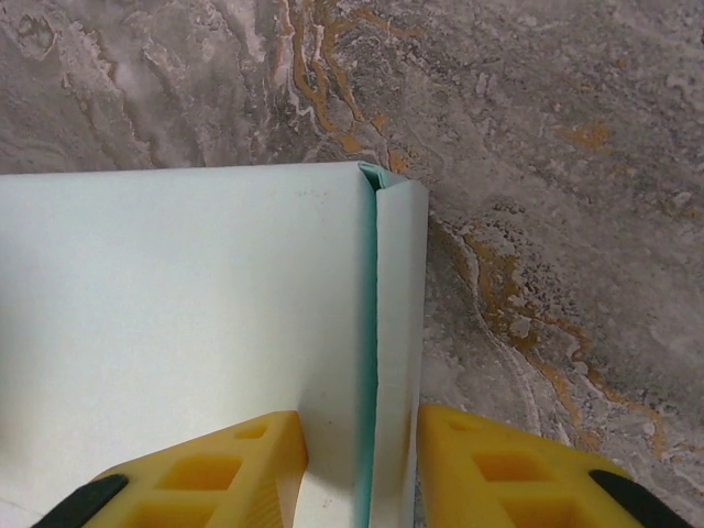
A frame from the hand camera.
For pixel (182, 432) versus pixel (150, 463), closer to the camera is pixel (150, 463).
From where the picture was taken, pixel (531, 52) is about ten centimetres away.
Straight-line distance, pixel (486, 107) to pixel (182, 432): eleven centimetres.
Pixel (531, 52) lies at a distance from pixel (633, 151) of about three centimetres.
